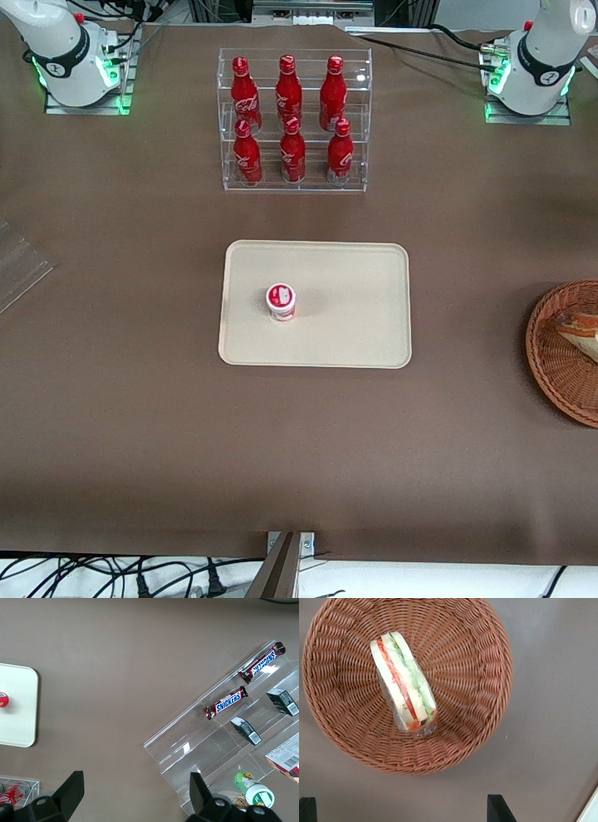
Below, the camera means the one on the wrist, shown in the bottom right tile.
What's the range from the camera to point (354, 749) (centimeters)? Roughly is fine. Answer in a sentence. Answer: The range from the camera to point (354, 749) is 42 cm.
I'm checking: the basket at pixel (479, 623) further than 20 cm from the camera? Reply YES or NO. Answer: YES
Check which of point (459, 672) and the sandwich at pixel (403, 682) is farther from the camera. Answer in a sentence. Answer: Comparing the sandwich at pixel (403, 682) and point (459, 672), the more distant object is point (459, 672).
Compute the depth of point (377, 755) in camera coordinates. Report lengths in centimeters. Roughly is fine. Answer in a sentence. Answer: Looking through the camera, point (377, 755) is about 43 cm away.
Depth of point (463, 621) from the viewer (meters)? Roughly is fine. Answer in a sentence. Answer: From the lens, point (463, 621) is about 0.43 m away.
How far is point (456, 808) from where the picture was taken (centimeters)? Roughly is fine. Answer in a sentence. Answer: From the lens, point (456, 808) is about 51 cm away.
